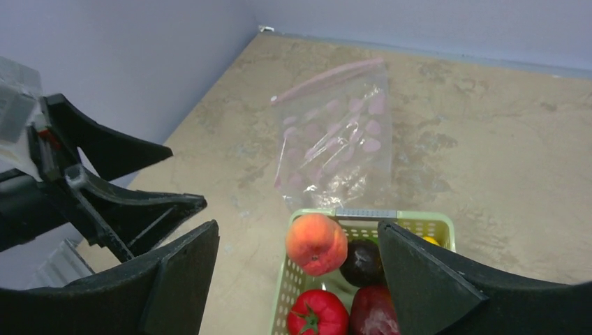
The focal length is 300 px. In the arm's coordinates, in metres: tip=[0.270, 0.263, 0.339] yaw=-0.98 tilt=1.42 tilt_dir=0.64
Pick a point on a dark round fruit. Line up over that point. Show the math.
Dark round fruit: at (362, 271)
Spot straight below the gripper: (370, 313)
Gap right in the image ≈ -0.005 m
Gap up in the image ≈ 0.052 m
Image right, in the arm's axes = (cos(yaw), sin(yaw)) = (cos(-0.98), sin(-0.98)) = (0.557, -0.830)
Image up, in the arm's axes = (-sin(yaw), cos(yaw)) = (0.830, 0.557)
Move = gap right * image right + gap up * image up = -0.005 * (0.557, -0.830) + 0.052 * (0.830, 0.557) = (0.040, 0.033) m
Goal = tip + move = (0.270, 0.263) + (0.040, 0.033) = (0.310, 0.296) m
Length of the move = sqrt(0.040^2 + 0.033^2) = 0.052 m
Lined up before moving (within 0.02 m)? 0.052 >= 0.02, so no
